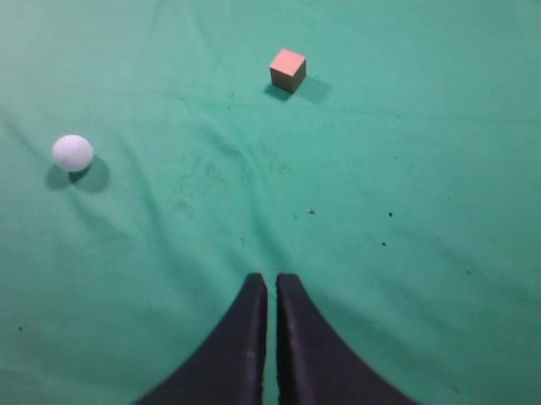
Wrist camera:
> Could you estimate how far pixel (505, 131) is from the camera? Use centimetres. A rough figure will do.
44 cm
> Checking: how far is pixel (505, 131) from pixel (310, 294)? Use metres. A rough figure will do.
0.27 m
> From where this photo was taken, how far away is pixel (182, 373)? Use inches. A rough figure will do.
3 in
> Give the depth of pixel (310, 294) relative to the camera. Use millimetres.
381 mm
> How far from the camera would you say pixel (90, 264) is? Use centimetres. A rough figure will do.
42 cm
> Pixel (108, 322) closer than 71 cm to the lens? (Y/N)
Y
